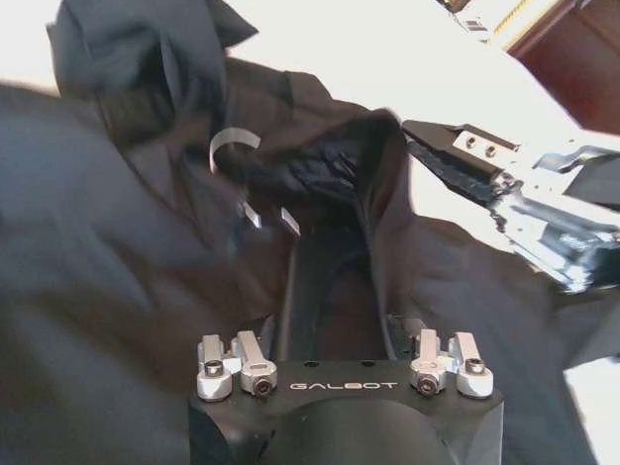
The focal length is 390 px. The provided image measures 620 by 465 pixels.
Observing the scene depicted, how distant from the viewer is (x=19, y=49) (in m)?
0.268

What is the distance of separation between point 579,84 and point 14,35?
2160 millimetres

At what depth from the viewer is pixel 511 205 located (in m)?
0.187

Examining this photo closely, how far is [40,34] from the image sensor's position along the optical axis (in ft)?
0.944

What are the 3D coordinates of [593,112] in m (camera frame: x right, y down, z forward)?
(1.258, -0.534, 1.718)

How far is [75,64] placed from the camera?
0.280 metres

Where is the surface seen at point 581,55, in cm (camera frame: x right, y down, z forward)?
(125.4, -81.6, 179.2)

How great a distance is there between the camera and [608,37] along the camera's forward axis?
5.632 feet

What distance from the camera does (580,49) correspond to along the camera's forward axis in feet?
5.903

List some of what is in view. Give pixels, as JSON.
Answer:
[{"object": "clothes", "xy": [112, 273]}]

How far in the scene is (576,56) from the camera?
71.14 inches

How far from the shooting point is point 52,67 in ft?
0.909
